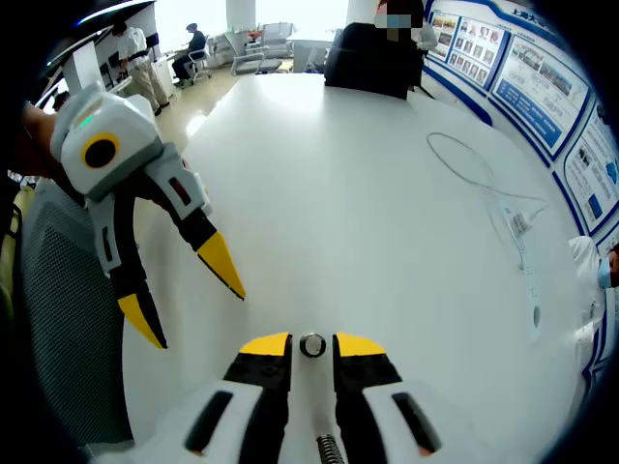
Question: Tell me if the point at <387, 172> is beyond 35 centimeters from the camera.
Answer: No

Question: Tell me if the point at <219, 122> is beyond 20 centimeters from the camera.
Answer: Yes

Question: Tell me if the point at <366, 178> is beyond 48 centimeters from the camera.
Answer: No

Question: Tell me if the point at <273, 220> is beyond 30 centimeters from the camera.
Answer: No

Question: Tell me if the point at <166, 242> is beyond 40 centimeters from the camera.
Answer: No

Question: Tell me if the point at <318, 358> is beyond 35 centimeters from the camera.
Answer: No

